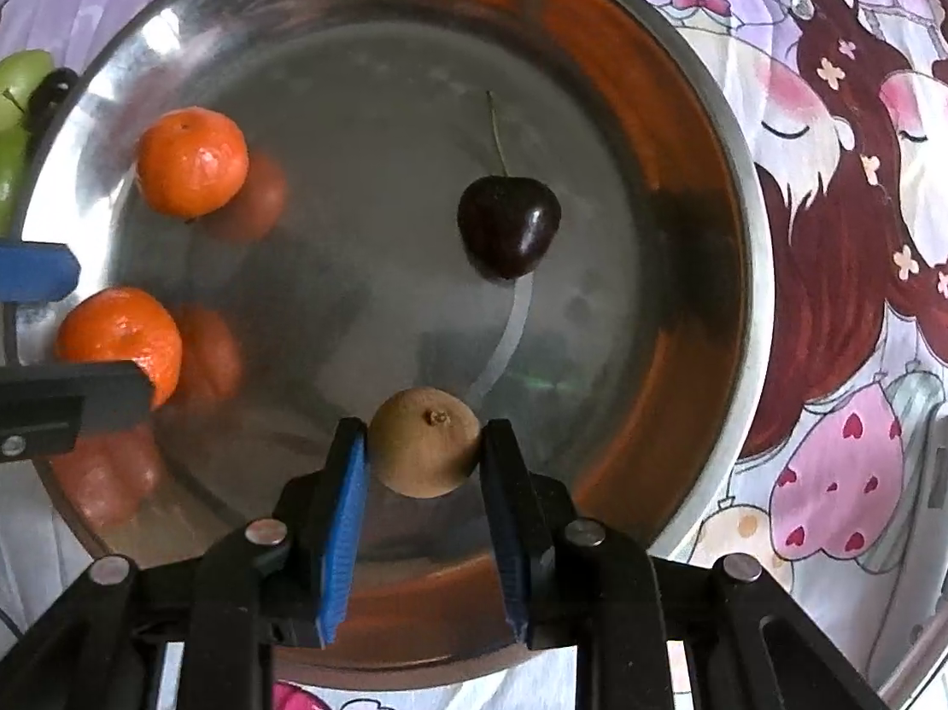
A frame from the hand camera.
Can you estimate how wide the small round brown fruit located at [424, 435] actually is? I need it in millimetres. Maybe 24 mm.
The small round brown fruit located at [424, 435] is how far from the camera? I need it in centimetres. Its depth is about 11 cm.
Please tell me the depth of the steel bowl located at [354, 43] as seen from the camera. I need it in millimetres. About 170 mm from the camera.
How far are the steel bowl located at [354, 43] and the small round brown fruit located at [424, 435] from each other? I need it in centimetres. roughly 14 cm
